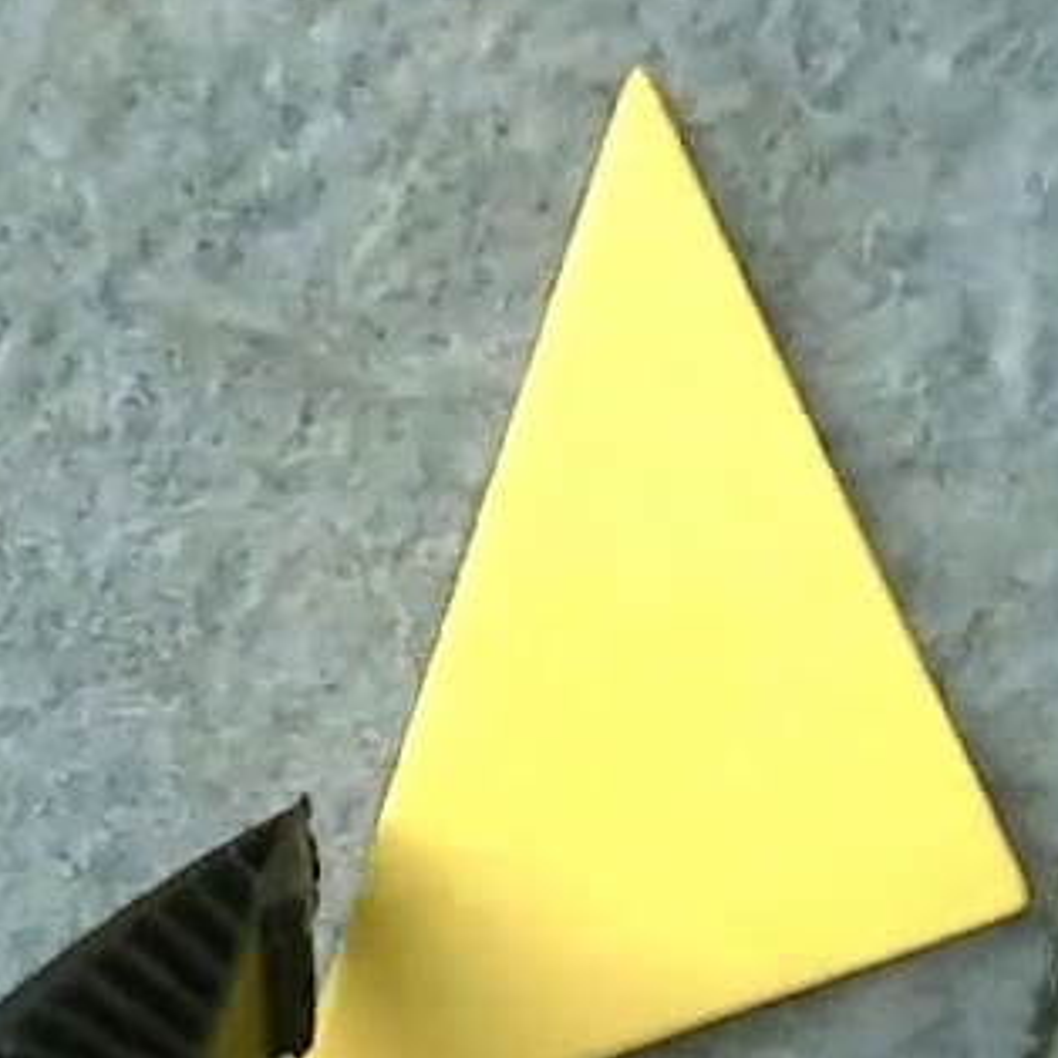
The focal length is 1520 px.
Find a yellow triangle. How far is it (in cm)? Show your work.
Pixel: (682, 800)
Edge pixels: (450, 613), (977, 789)
Apparent size = sqrt((977 - 450)**2 + (789 - 613)**2) = 556 px
Actual size ~ 4.4 cm
Depth = focal length * actual size / apparent size = 1520 * 4.4 / 556 = 12.0 cm
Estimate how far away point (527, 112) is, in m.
0.114
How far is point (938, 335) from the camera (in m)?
0.113
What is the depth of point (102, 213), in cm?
12.3
